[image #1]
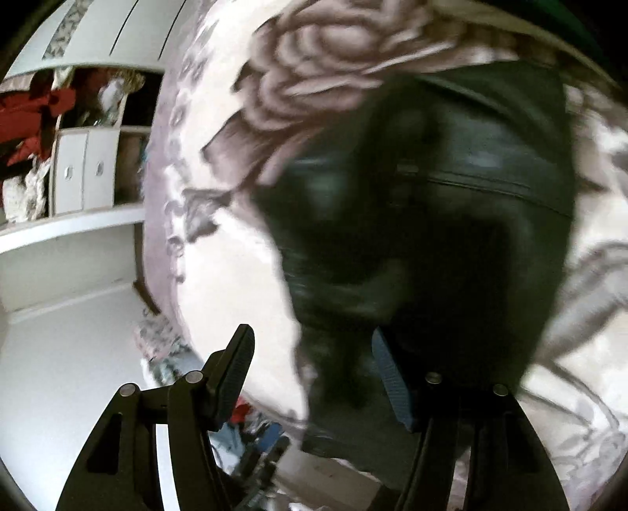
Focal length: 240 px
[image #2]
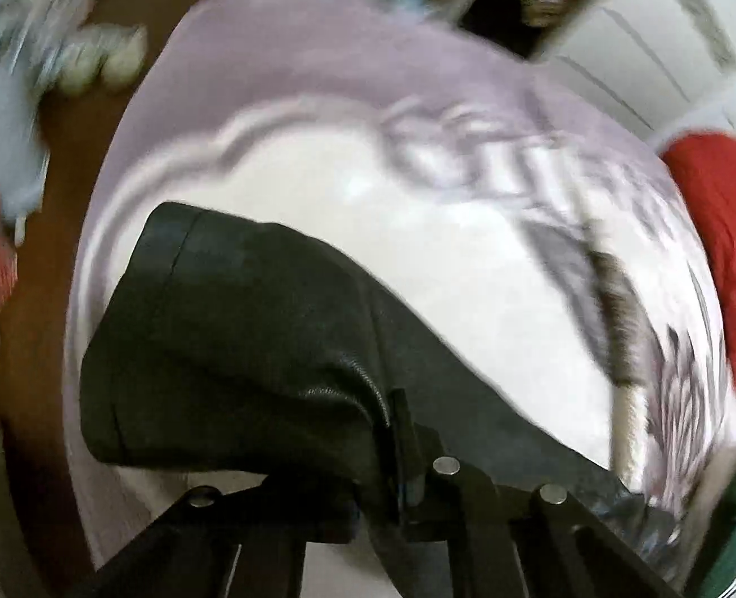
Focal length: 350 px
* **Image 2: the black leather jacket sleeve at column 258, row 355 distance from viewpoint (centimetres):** 11
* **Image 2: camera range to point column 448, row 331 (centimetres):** 21
